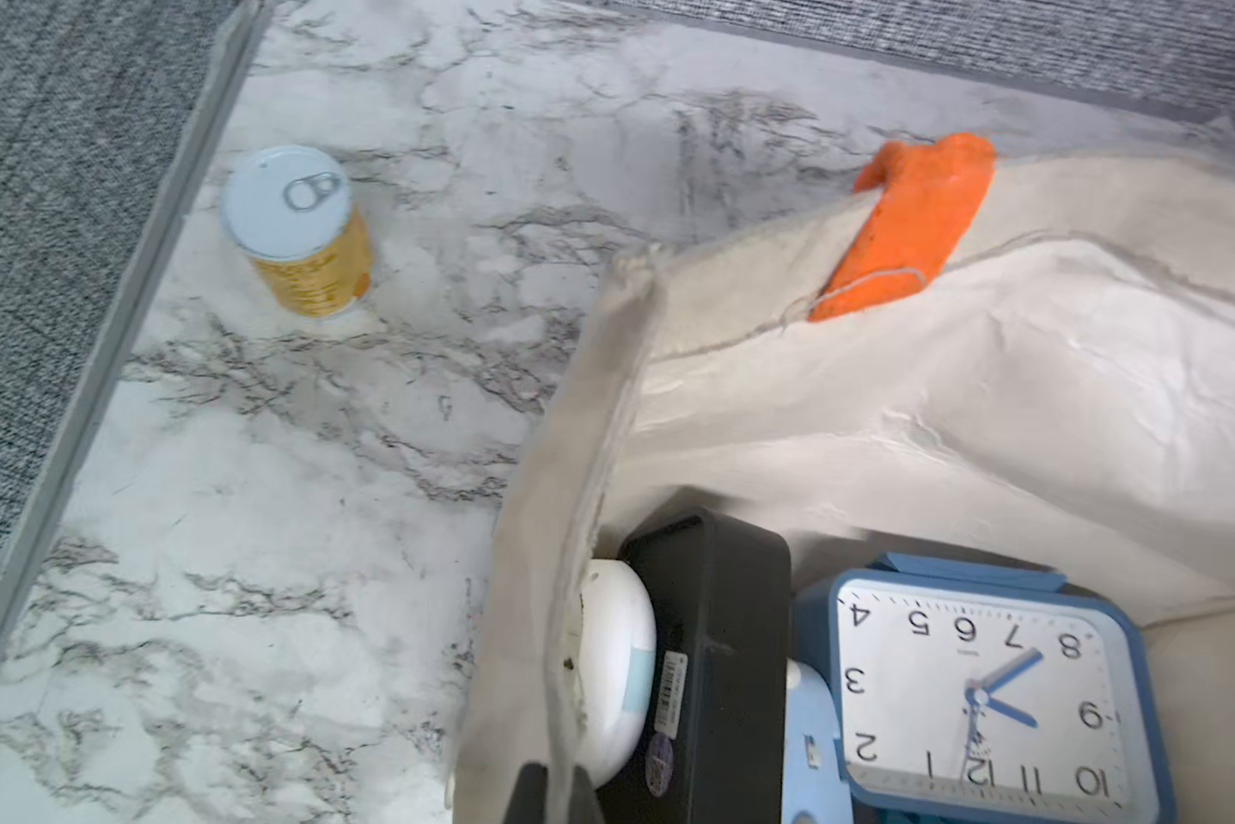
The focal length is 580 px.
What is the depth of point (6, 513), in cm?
38.1
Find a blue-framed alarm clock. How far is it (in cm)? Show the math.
Pixel: (984, 673)
Edge pixels: (824, 677), (1156, 715)
Apparent span = √((1156 − 824)² + (715 − 677)²) = 334 px
Actual span ≈ 12.2 cm
Distance = focal length × actual span ÷ apparent span = 580 × 12.2 ÷ 334 = 21.2 cm
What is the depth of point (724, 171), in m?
0.423
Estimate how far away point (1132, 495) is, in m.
0.176
